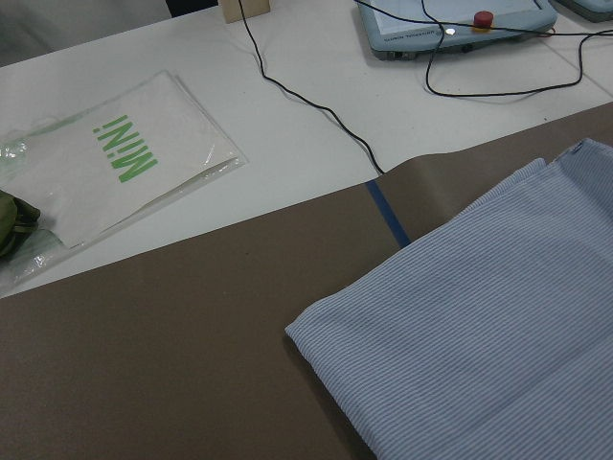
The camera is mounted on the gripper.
point [514, 93] camera range (centimeters) = 65
deeper of point [235, 319] and point [387, 186] = point [387, 186]
point [349, 324] depth value (centimeters) = 34
point [456, 404] depth (from camera) (centimeters) = 31
